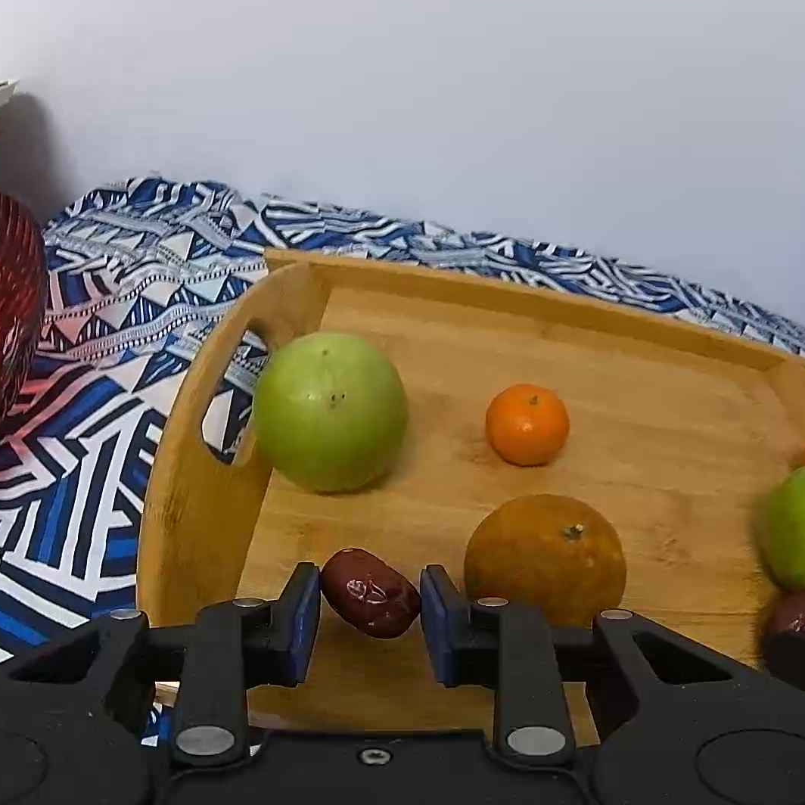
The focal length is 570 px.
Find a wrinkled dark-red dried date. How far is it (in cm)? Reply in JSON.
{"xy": [362, 586], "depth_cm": 16.8}
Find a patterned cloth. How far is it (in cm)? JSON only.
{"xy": [143, 324], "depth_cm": 31.1}
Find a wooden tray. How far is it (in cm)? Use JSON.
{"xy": [689, 423], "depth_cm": 27.2}
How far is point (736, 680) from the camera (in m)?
0.065
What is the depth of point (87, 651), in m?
0.082
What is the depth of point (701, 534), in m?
0.217
